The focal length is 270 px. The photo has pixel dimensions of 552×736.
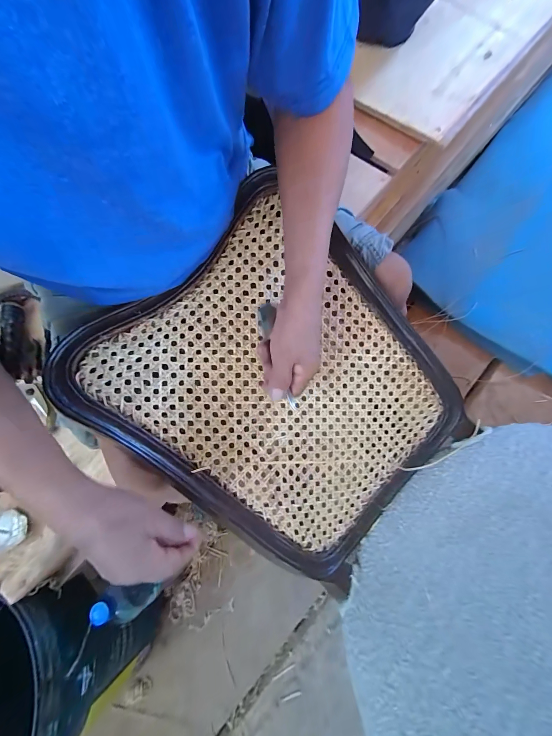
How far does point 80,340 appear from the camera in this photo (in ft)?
1.056

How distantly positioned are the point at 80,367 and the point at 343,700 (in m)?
0.869

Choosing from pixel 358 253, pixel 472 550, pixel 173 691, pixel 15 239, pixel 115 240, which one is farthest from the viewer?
pixel 173 691

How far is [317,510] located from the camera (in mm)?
394

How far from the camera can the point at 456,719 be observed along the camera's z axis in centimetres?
23.4

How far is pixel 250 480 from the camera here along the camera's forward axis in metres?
0.361

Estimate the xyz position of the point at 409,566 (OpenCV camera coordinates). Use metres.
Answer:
(0.166, 0.247, 0.338)

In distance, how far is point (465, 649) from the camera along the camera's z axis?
0.256 metres

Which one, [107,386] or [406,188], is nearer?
[107,386]

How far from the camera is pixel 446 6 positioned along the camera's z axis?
0.589m

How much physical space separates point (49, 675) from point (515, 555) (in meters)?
0.608

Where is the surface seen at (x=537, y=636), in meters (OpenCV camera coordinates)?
(0.225, 0.231, 0.234)

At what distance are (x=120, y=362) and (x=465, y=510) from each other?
0.461 m

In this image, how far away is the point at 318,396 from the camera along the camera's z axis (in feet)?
1.290

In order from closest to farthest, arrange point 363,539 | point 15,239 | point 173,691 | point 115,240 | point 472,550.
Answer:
1. point 15,239
2. point 115,240
3. point 472,550
4. point 363,539
5. point 173,691

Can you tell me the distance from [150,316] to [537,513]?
49.4 centimetres

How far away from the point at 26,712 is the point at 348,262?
896 mm

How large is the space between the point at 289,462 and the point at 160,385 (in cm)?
20.3

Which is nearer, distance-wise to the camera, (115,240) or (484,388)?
(115,240)

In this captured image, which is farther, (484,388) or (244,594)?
(484,388)

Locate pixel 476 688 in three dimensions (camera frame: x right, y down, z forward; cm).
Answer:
(17.4, 27.9, 23.7)

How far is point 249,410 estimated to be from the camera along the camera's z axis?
0.370m

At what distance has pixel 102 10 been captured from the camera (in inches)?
5.45
